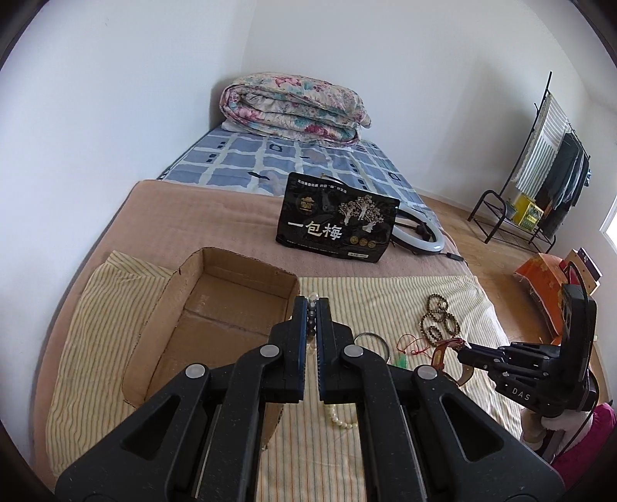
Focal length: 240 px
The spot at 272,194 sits 25.7 in from the camera.
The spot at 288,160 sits 34.1 in from the camera.
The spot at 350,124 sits 41.4 in from the camera.
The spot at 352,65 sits 46.8 in from the camera.
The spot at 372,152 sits 52.7 in from the camera.
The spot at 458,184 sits 71.6 in from the camera.
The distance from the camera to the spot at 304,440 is 9.3 in.
